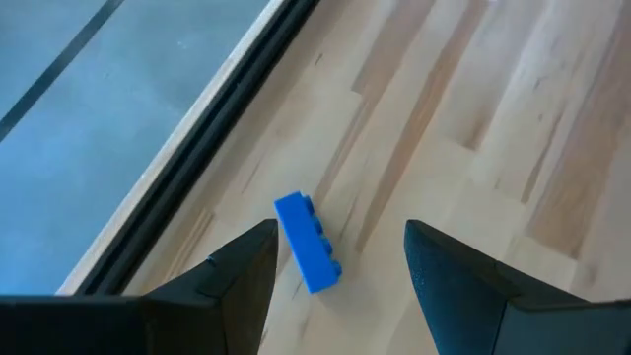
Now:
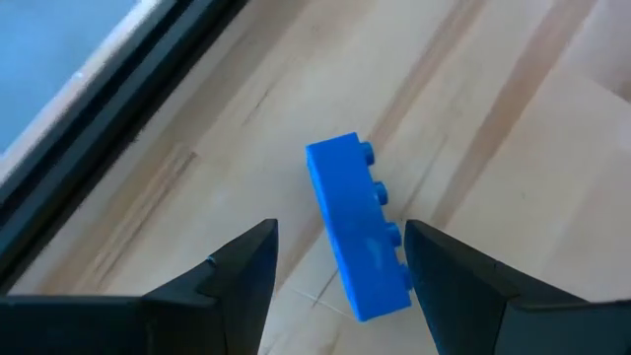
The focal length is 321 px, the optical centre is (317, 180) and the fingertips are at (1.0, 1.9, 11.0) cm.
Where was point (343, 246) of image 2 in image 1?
[299, 255]
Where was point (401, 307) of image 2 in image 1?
[334, 283]
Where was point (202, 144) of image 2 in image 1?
[219, 206]
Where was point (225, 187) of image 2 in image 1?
[233, 232]
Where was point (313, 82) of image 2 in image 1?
[279, 162]
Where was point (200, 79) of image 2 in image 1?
[215, 167]
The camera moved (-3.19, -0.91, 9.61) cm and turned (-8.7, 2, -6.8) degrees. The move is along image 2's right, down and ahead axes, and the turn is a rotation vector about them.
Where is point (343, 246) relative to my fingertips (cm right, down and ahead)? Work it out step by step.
In image 1: (299, 255)
Lens distortion: small
Without the rotation = (299, 255) rotated by (8.7, -2, 6.8) degrees = (283, 202)
Shift in x = 283 - 343 = -60 px
Pixels from centre = 283 - 317 = -34 px
Depth = (focal length × move right - pixels from centre × move ahead) / shift = (321 × (-3.19) - (-34) × 9.61) / (-60) = (-1023.99 - (-326.74)) / (-60) = -697.25 / (-60) = 11.6 cm
Right of the camera = (x - centre x) × depth / focal length = (343 - 317) × 11.6 / 321 = 0.9 cm
Down from the camera = (y - centre y) × depth / focal length = (246 - 180) × 11.6 / 321 = 2.4 cm
Offset = (right, down, depth) - fingertips = (0.9, 2.4, 11.6) - (1.0, 1.9, 11.0) = (-0.1, 0.5, 0.6) cm
Would the fingertips close on that exact spot? yes
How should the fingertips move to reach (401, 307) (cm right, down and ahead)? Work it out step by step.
In image 1: (334, 283)
Lens distortion: small
Without the rotation = (334, 283) rotated by (8.7, -2, 6.8) degrees = (313, 232)
Shift in x = 313 - 401 = -88 px
Pixels from centre = 313 - 317 = -4 px
Depth = (focal length × move right - pixels from centre × move ahead) / shift = (321 × (-3.19) - (-4) × 9.61) / (-88) = (-1023.99 - (-38.44)) / (-88) = -985.55 / (-88) = 11.2 cm
Right of the camera = (x - centre x) × depth / focal length = (401 - 317) × 11.2 / 321 = 2.9 cm
Down from the camera = (y - centre y) × depth / focal length = (307 - 180) × 11.2 / 321 = 4.4 cm
Offset = (right, down, depth) - fingertips = (2.9, 4.4, 11.2) - (1.0, 1.9, 11.0) = (1.9, 2.5, 0.2) cm
Would the fingertips close on that exact spot? no
